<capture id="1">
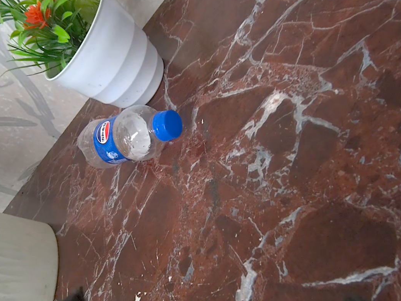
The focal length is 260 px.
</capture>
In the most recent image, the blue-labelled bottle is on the left.
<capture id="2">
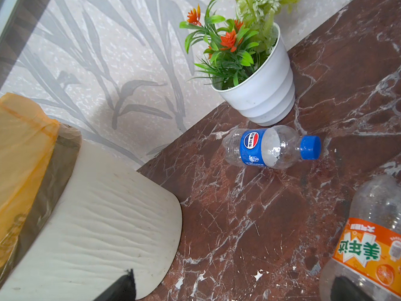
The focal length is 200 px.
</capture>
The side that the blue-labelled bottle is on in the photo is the right.
